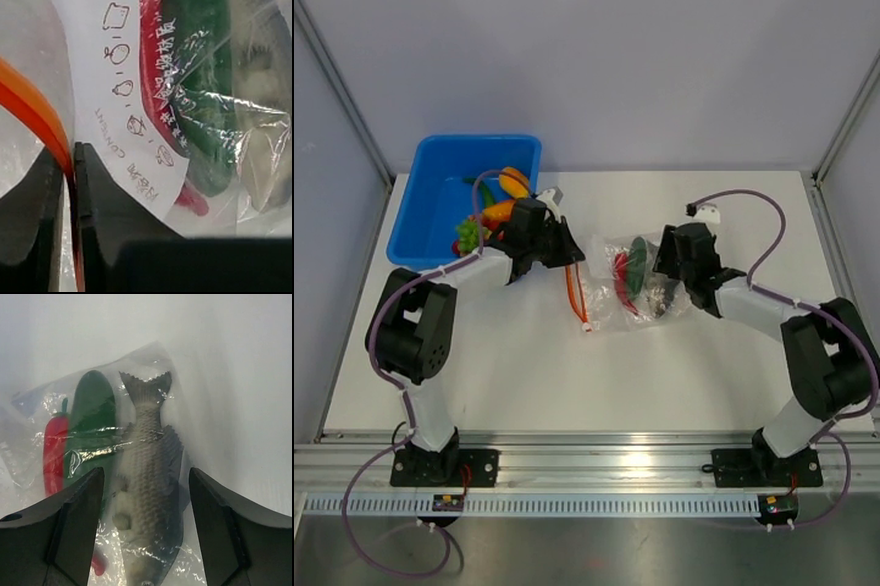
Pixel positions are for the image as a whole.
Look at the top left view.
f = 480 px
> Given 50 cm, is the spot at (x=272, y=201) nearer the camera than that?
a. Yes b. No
a.
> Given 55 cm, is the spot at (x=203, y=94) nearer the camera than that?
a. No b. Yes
b.
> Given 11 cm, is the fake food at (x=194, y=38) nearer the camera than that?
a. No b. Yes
a.
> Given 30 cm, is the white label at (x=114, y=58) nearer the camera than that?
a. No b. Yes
b.
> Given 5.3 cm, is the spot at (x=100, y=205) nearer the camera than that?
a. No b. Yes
a.
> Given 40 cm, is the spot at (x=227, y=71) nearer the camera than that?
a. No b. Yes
b.
